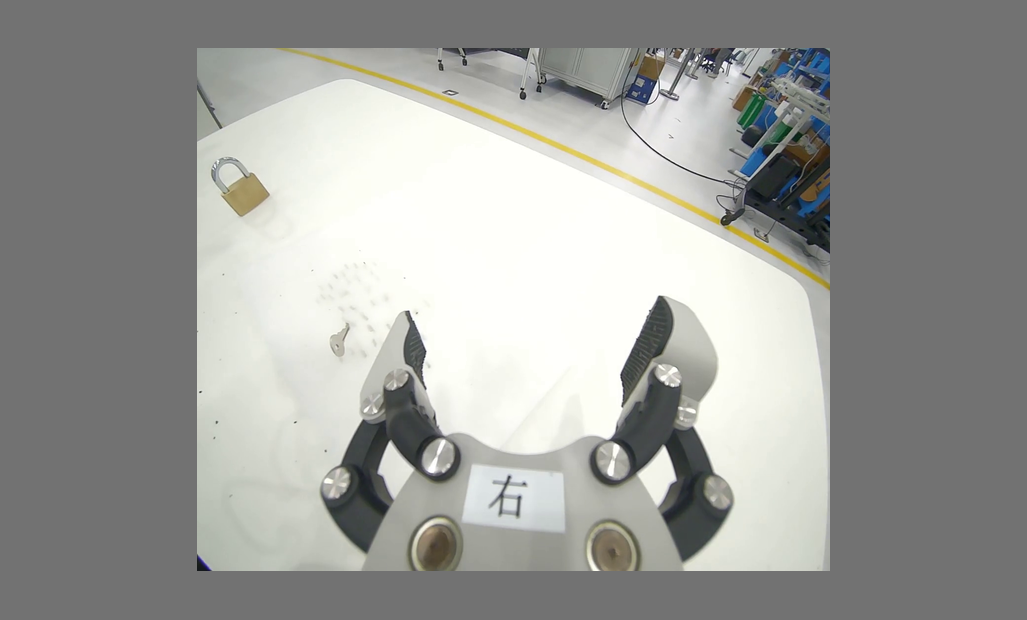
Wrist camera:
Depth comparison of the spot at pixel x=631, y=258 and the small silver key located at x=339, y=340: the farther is the spot at pixel x=631, y=258.
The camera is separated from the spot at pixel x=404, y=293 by 23.4 centimeters.
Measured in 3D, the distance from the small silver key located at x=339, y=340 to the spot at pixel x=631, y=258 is 33.8 centimeters.
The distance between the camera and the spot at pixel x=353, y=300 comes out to 22.2 centimeters.
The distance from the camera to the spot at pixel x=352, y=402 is 18.1 centimeters.
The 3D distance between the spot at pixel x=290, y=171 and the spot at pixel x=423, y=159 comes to 19.0 centimeters.
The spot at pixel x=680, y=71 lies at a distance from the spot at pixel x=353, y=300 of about 521.1 centimeters.
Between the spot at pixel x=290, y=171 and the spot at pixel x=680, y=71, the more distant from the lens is the spot at pixel x=680, y=71.
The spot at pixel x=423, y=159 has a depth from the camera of 35.0 centimeters.
